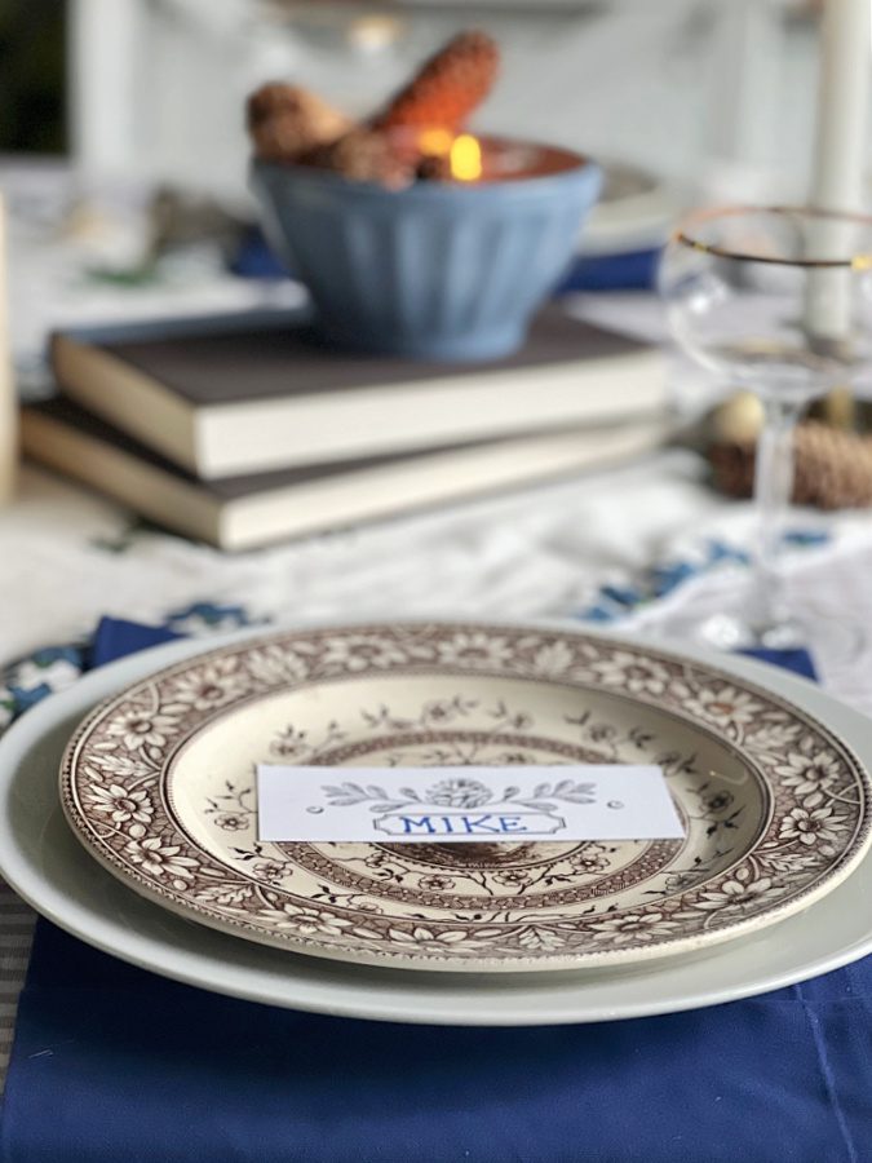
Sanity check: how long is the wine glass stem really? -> 7.8 cm
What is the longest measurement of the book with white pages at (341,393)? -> 22.5 cm
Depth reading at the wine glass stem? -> 82.1 cm
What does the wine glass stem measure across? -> 0.9 cm
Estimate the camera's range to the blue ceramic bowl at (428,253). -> 91.6 cm
